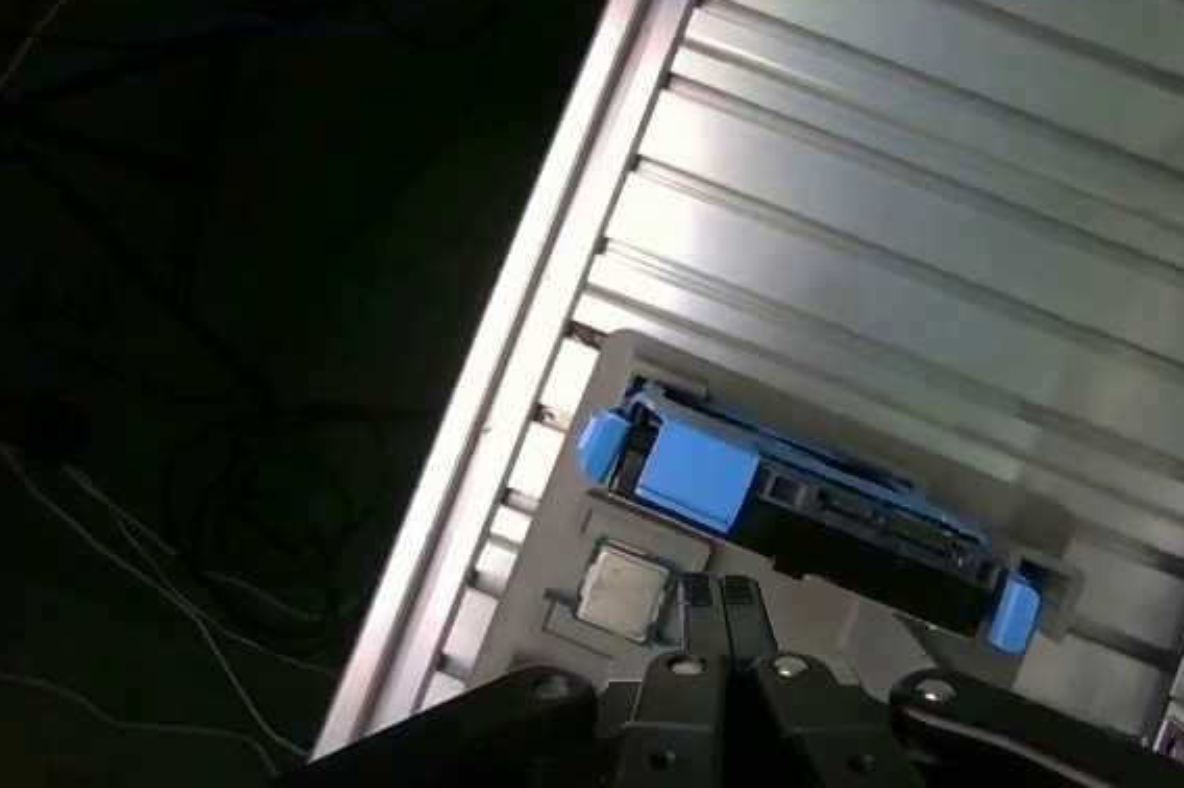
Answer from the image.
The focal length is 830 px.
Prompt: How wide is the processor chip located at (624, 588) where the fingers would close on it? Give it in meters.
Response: 0.035 meters

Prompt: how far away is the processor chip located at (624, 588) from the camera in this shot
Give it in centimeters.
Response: 34.4 centimeters

